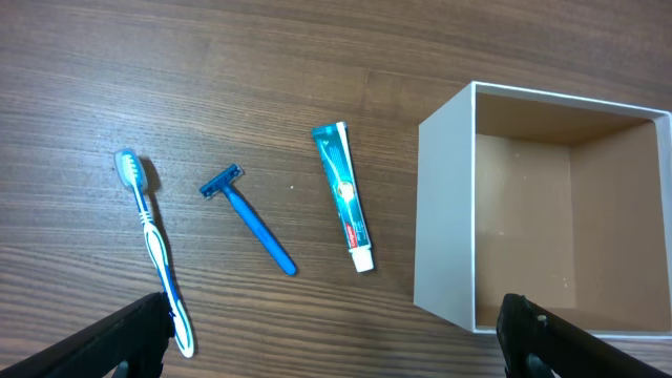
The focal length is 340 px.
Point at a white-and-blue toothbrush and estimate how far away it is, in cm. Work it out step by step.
Position in the image: (127, 162)
Edge pixels: (123, 149), (193, 352)
Span in the image = sqrt((193 - 123)^2 + (352 - 149)^2) = 215 px
Real span: about 18.4 cm
Distance from the camera = focal length * real span / span in the image = 340 * 18.4 / 215 = 29.1 cm
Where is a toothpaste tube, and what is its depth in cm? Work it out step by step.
Position in the image: (330, 135)
Edge pixels: (327, 125), (364, 269)
Span in the image = sqrt((364 - 327)^2 + (269 - 125)^2) = 149 px
Real span: about 14.3 cm
Distance from the camera = focal length * real span / span in the image = 340 * 14.3 / 149 = 32.6 cm
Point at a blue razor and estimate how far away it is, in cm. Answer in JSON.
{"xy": [221, 183], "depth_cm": 30.7}
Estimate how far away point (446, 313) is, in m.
0.26
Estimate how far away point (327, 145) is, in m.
0.33
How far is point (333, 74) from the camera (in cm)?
35.3
